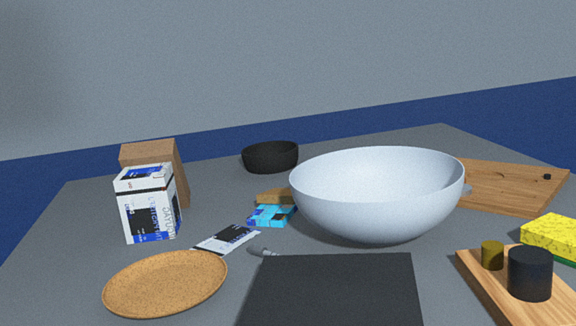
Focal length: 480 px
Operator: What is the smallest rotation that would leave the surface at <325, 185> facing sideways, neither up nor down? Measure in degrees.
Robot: 31
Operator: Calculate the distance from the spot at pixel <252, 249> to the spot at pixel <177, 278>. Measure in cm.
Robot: 9.2
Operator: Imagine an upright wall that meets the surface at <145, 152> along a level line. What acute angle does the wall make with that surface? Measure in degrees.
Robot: 63
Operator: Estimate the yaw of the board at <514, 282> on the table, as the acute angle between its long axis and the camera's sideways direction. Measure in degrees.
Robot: 88
